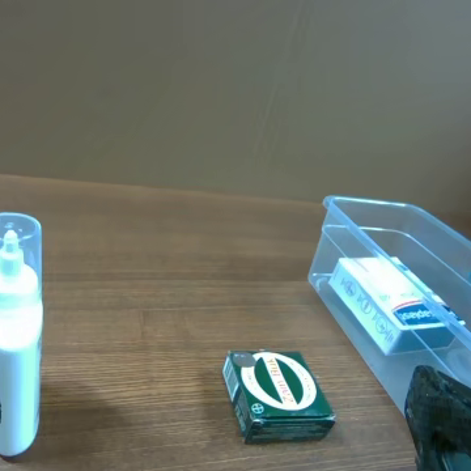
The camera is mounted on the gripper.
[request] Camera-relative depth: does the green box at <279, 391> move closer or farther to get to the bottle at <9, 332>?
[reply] closer
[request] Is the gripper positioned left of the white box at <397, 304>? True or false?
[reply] true
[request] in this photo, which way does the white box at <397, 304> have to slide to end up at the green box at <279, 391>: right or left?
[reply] left
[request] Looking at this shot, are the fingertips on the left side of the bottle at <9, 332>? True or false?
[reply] false
